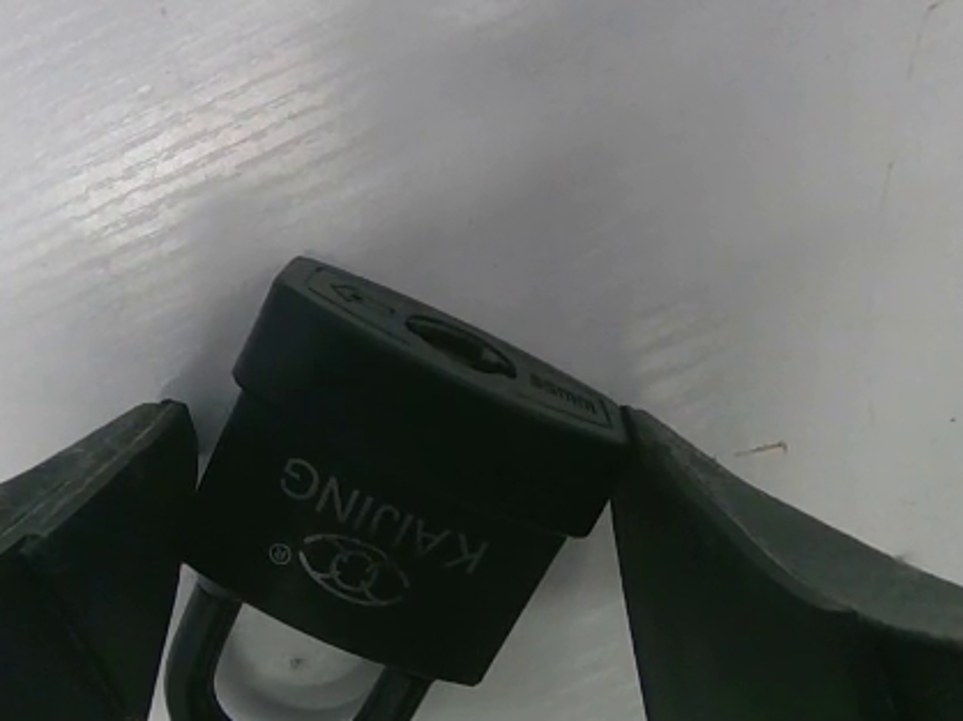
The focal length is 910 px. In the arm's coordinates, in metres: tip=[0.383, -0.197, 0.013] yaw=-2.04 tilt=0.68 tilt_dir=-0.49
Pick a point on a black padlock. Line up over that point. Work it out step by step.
Black padlock: at (402, 475)
Spot straight below the gripper: (401, 420)
Gap right in the image ≈ 0.001 m
Gap up in the image ≈ 0.000 m
Image right, in the arm's axes = (cos(yaw), sin(yaw)) = (cos(-2.04), sin(-2.04)) = (-0.452, -0.892)
Image up, in the arm's axes = (-sin(yaw), cos(yaw)) = (0.892, -0.452)
Move = gap right × image right + gap up × image up = 0.001 × (-0.452, -0.892) + 0.000 × (0.892, -0.452) = (0.000, -0.001) m
Target = tip + move = (0.383, -0.197) + (0.000, -0.001) = (0.383, -0.198) m
Length of the move = √(0.000² + (-0.001)²) = 0.001 m
Lined up before moving (within 0.02 m)? 0.001 < 0.02, so yes
